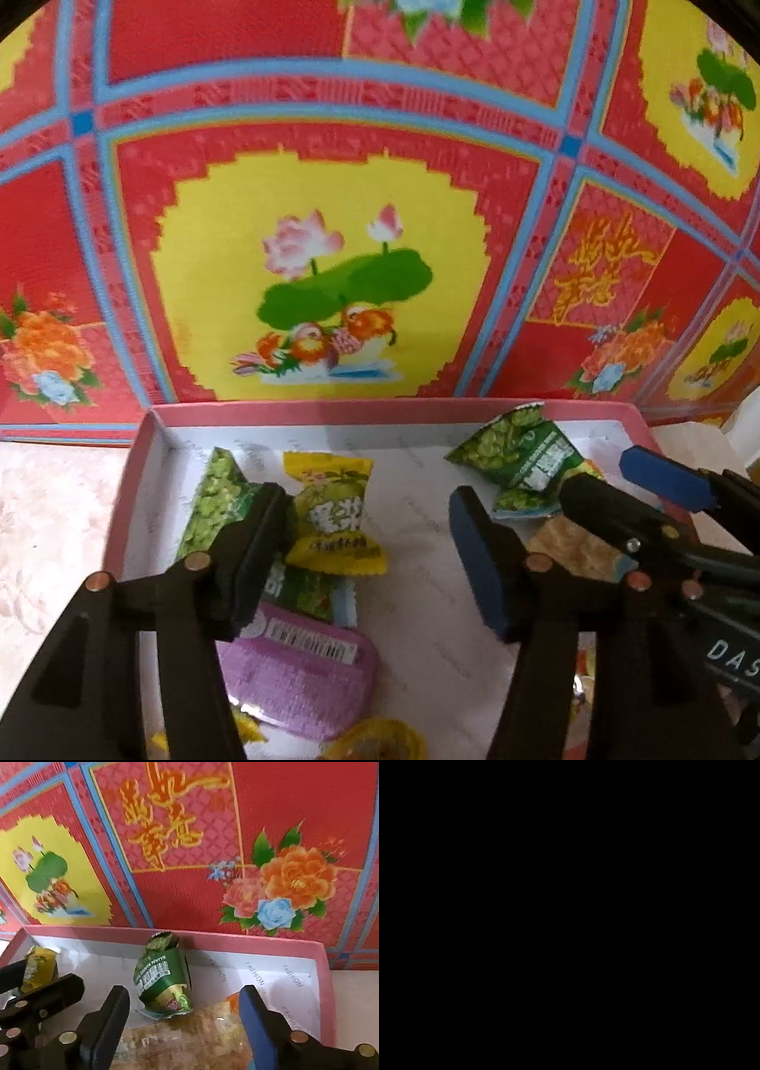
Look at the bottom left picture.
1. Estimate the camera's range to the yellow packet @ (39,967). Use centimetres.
Roughly 14.9 cm.
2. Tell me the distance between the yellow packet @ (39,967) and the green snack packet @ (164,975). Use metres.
Roughly 0.098 m.
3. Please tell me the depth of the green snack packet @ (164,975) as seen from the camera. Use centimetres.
Roughly 12.8 cm.
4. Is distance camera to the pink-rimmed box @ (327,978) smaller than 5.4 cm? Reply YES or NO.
NO.
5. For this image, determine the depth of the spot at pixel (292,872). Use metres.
Roughly 0.114 m.
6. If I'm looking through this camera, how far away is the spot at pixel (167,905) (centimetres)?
Roughly 15.3 cm.
